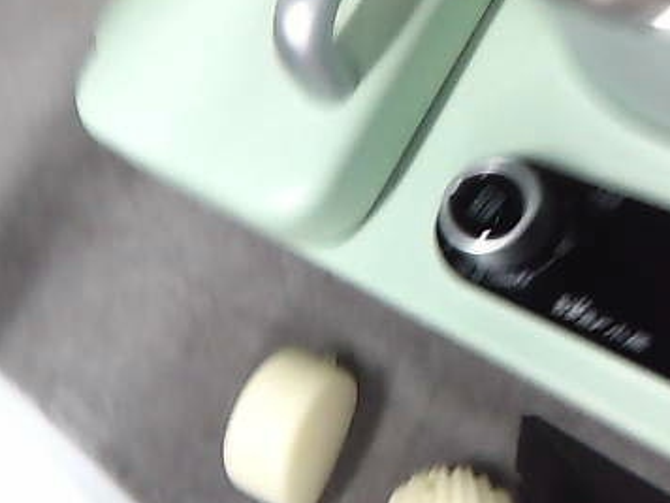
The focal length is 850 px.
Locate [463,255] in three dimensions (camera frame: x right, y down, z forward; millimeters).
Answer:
(44, 1, 301)

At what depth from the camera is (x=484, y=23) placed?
331 mm

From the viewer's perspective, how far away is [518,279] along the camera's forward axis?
0.958 feet

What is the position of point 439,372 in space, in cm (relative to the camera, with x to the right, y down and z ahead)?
(4.3, 5.0, 35.9)

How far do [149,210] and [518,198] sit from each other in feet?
0.807

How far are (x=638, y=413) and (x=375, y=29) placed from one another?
0.505ft

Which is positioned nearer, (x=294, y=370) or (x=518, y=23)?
(x=518, y=23)

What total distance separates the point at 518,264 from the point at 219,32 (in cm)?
15.9

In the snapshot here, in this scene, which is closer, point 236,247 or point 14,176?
point 236,247

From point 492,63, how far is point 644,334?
116mm

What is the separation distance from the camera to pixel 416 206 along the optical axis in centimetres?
32.1

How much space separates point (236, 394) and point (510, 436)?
5.14 inches

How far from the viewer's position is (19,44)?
574mm

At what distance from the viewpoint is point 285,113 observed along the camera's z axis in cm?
32.2

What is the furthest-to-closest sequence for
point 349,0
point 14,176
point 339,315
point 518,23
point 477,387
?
point 14,176
point 339,315
point 477,387
point 518,23
point 349,0

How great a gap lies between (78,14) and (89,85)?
0.626 feet

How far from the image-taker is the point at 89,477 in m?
0.426

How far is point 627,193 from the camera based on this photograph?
285mm

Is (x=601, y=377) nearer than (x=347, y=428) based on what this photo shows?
Yes

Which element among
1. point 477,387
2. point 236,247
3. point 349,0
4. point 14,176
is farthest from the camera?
point 14,176

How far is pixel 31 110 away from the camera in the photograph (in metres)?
0.545

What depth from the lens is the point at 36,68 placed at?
1.827 ft

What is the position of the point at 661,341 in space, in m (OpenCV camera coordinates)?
(0.096, 0.027, 0.265)
